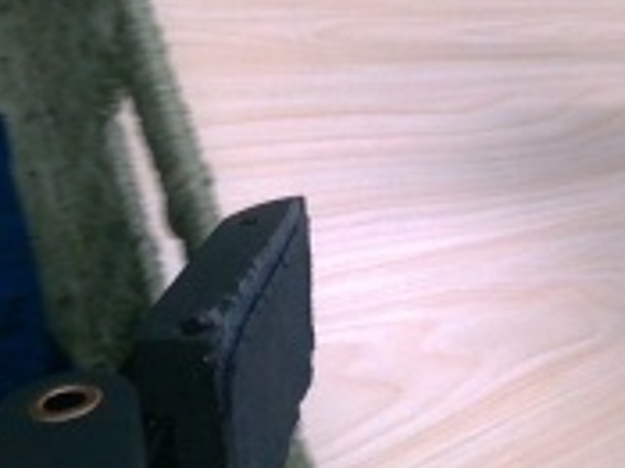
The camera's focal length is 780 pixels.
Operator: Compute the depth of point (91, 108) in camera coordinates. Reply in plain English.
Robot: Its depth is about 24.3 cm.
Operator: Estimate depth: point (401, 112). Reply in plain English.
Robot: Around 39.0 cm.
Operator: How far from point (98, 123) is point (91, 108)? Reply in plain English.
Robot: Best guess: 0.6 cm.
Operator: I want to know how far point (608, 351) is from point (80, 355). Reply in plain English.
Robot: roughly 23.1 cm
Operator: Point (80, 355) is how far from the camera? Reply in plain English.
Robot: 26.4 cm.
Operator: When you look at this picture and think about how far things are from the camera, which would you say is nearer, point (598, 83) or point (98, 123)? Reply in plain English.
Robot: point (98, 123)
